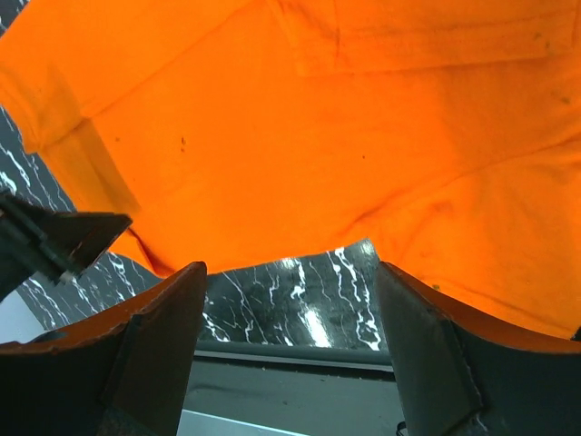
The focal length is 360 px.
| which farther the shirt at [318, 136] or the spot at [369, 306] | spot at [369, 306] |
| the spot at [259, 282] depth (centimeters) | 39 |
| nearer item, the spot at [57, 64] vs the spot at [99, 348] | spot at [99, 348] |
| the spot at [275, 82] / the shirt at [318, 136] distance (centimeters) | 5 |
